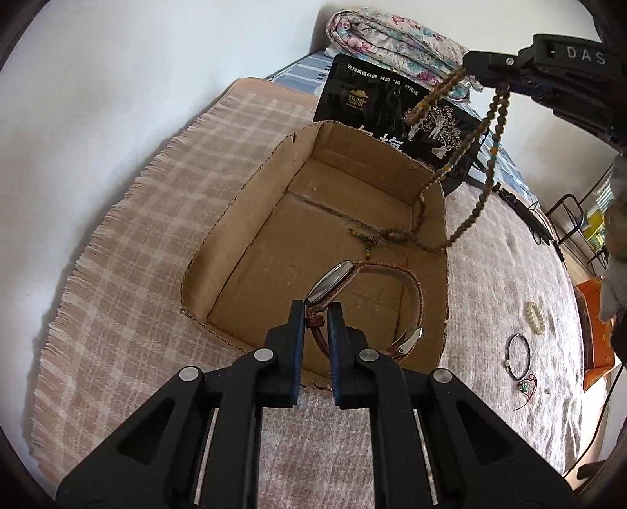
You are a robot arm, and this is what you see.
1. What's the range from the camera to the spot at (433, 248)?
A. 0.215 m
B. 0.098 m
A
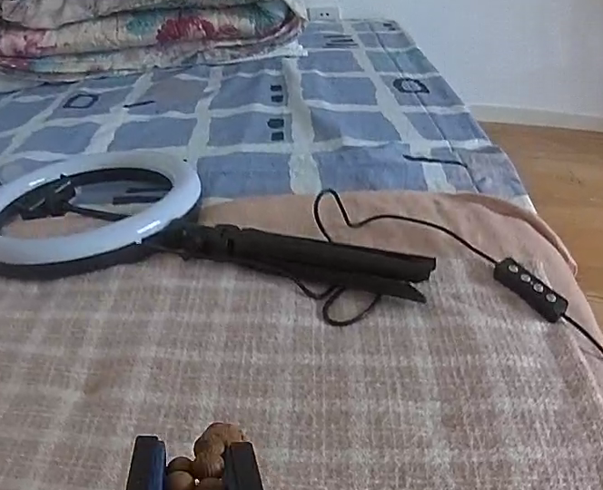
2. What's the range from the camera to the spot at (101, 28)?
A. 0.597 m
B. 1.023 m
B
